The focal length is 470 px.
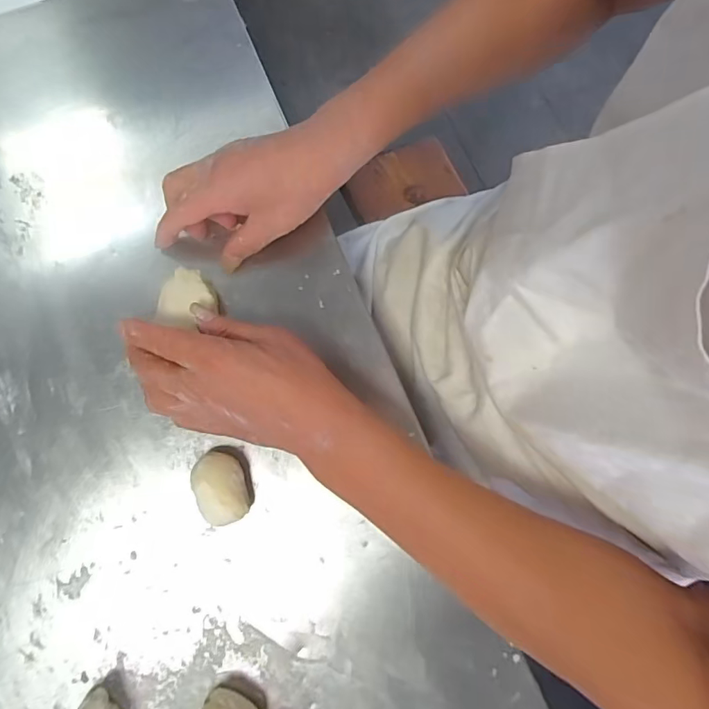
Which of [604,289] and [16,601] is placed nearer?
[604,289]

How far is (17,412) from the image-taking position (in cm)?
34.6

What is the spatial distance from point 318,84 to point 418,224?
1.156 metres

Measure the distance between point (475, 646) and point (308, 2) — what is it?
1661 mm

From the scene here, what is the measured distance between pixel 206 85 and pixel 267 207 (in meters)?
0.183

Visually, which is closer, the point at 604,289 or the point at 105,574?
the point at 604,289

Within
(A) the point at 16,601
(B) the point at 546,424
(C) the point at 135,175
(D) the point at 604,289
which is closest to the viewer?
(D) the point at 604,289

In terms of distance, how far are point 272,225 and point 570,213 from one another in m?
0.192

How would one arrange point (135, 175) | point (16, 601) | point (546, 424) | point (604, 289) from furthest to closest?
point (135, 175)
point (16, 601)
point (546, 424)
point (604, 289)

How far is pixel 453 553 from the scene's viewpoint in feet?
1.000

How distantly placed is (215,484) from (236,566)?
0.067m

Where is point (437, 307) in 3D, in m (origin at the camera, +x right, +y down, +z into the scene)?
(0.070, -0.045, 0.427)

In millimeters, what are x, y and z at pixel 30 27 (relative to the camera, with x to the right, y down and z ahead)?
(-299, -301, 363)

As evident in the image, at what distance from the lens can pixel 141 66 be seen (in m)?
0.387

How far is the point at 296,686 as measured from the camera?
36.3 cm

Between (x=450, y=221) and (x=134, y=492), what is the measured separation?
359 mm

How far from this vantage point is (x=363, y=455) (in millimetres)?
302

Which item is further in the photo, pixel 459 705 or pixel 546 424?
pixel 459 705

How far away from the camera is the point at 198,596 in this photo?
1.169ft

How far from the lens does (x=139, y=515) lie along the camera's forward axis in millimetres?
355

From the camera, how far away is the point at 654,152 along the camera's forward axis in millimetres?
218

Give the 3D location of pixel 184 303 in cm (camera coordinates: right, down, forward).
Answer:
(-13.5, -4.2, 35.6)

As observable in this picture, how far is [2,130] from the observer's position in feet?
1.165
